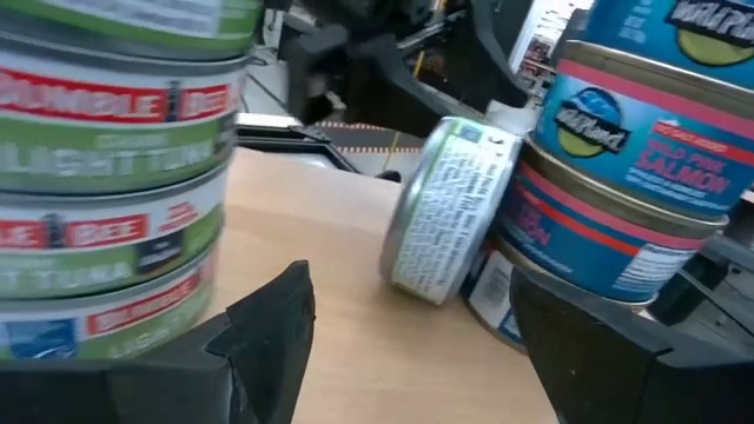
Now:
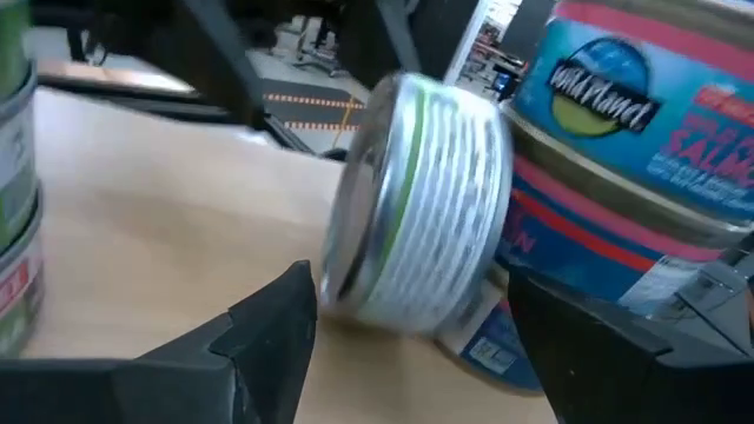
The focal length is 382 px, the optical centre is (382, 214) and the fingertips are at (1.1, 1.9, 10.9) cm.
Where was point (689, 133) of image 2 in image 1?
[652, 153]
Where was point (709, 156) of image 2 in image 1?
[669, 168]
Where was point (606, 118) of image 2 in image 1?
[594, 143]
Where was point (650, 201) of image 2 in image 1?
[631, 203]
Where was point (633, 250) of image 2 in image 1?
[621, 239]
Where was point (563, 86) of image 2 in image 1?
[564, 121]
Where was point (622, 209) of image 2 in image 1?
[609, 208]
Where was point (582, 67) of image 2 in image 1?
[577, 108]
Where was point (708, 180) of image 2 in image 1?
[672, 185]
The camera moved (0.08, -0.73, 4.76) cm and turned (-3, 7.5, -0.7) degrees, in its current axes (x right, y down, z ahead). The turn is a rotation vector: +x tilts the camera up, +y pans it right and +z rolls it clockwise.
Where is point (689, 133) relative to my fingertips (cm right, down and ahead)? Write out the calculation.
Match in image 1: (652, 153)
Lens distortion: small
With the camera's turn undone = (652, 153) rotated by (3, -7.5, 0.7) degrees = (586, 141)
Shift in x = 586 − 689 = -103 px
Pixels from centre = 586 − 382 = 204 px
Depth = (focal length × move right − pixels from centre × move ahead) ÷ shift = (382 × 0.08 − 204 × 4.76) ÷ (-103) = (30.56 − 971.04) ÷ (-103) = -940.48 ÷ (-103) = 9.1 cm
Right of the camera = (x − centre x) × depth ÷ focal length = (689 − 382) × 9.1 ÷ 382 = 7.3 cm
Down from the camera = (y − centre y) × depth ÷ focal length = (133 − 214) × 9.1 ÷ 382 = -1.9 cm
From the fingertips = (right, down, depth) − fingertips = (7.3, -1.9, 9.1) − (1.1, 1.9, 10.9) = (6.2, -3.8, -1.8) cm
Would the fingertips close on that exact spot? no
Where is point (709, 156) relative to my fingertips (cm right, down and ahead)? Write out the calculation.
Match in image 1: (669, 168)
Lens distortion: small
With the camera's turn undone = (669, 168) rotated by (3, -7.5, 0.7) degrees = (600, 155)
Shift in x = 600 − 709 = -109 px
Pixels from centre = 600 − 382 = 218 px
Depth = (focal length × move right − pixels from centre × move ahead) ÷ shift = (382 × 0.08 − 218 × 4.76) ÷ (-109) = (30.56 − 1037.68) ÷ (-109) = -1007.12 ÷ (-109) = 9.2 cm
Right of the camera ≈ 8.0 cm
Down from the camera ≈ -1.4 cm
From the fingertips = (right, down, depth) − fingertips = (8.0, -1.4, 9.2) − (1.1, 1.9, 10.9) = (6.9, -3.3, -1.7) cm
Would the fingertips close on that exact spot? no
